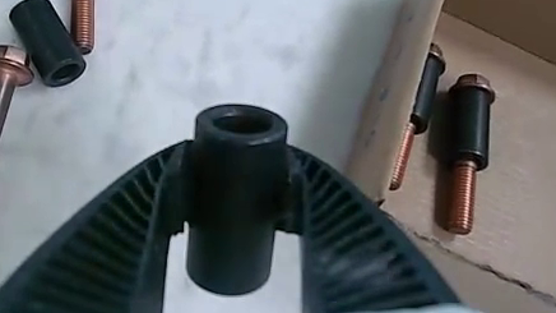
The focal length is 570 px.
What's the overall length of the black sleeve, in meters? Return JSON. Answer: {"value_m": 0.042}
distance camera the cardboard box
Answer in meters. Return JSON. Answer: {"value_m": 0.229}
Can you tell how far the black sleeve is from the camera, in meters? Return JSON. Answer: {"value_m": 0.121}
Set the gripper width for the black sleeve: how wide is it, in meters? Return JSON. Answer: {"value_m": 0.022}
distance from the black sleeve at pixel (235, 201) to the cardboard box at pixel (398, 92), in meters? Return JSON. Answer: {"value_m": 0.125}
